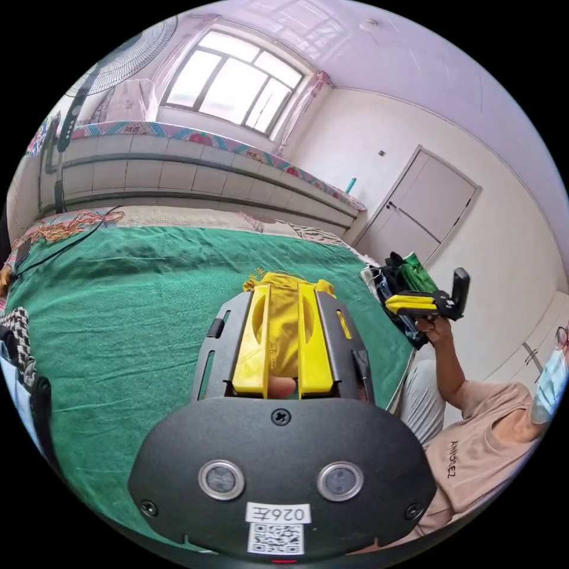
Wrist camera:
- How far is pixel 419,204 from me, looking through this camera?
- 6.8 feet
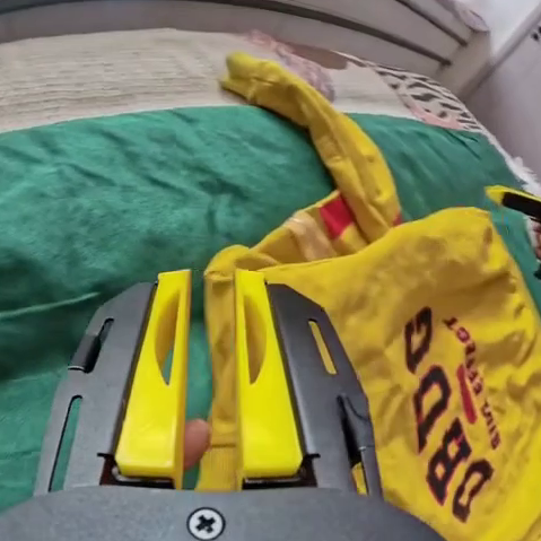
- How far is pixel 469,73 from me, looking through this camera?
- 7.2 feet
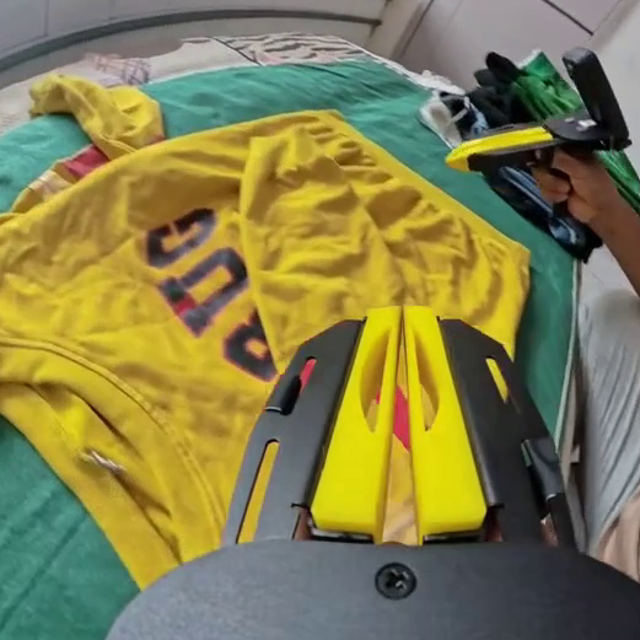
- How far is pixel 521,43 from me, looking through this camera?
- 5.9 feet
